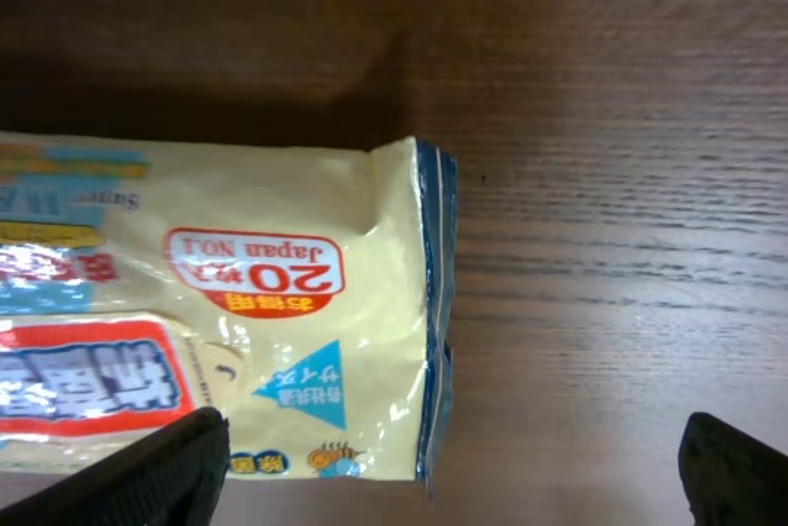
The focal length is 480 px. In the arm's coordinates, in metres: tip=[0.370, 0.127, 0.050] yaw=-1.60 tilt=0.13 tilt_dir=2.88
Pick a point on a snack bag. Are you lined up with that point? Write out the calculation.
Snack bag: pixel (221, 276)
Where the gripper would land: (459, 276)
Offset right in the image ~ -0.055 m
Offset up in the image ~ 0.019 m
Image right, in the arm's axes = (cos(yaw), sin(yaw)) = (cos(-1.60), sin(-1.60)) = (-0.029, -1.000)
Image up, in the arm's axes = (-sin(yaw), cos(yaw)) = (1.000, -0.029)
Move = offset right * image right + offset up * image up = -0.055 * (-0.029, -1.000) + 0.019 * (1.000, -0.029) = (0.021, 0.054) m
New position = tip + move = (0.370, 0.127) + (0.021, 0.054) = (0.391, 0.181) m
Distance to move = sqrt(0.021**2 + 0.054**2) = 0.058 m
Lined up (within 0.02 m)? 0.058 >= 0.02, so no
